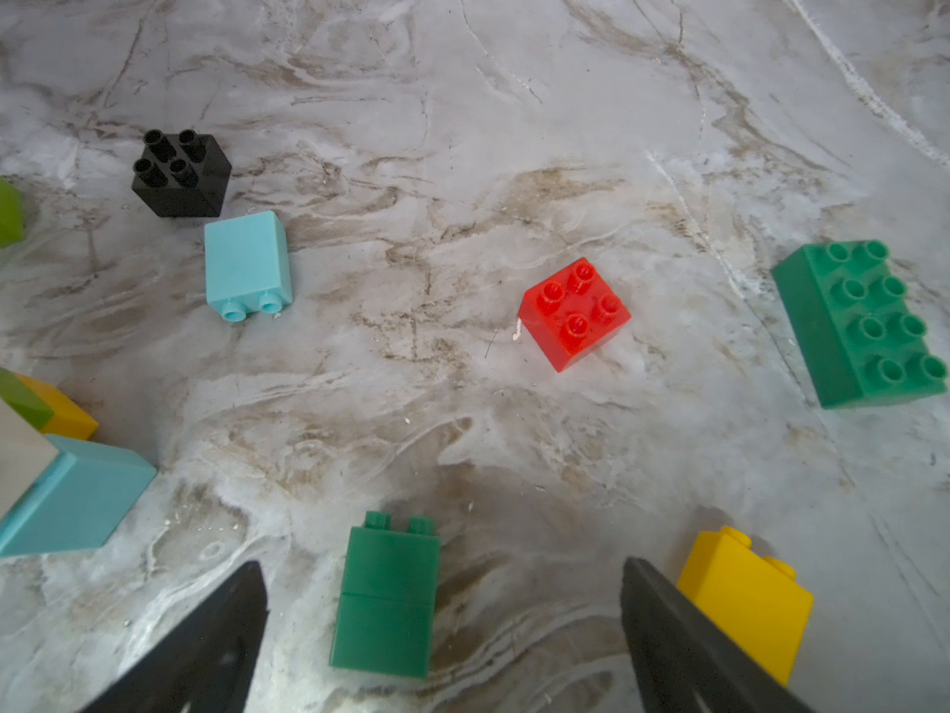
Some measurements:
<question>Nudging the yellow brick near (741, 587) sideways with fingers on its left side in the camera's view: away from the gripper or toward the gripper?</question>
<answer>Away from the gripper.</answer>
<question>If the wrist camera were aimed at the yellow brick near (741, 587), which way should it pan to aim at the light-blue brick near (246, 243), left or right?</question>
<answer>Left.</answer>
<question>To get the light-blue brick near (246, 243) out of the picture by the shortest sideways route, do I slide it left or right?</question>
<answer>Left.</answer>
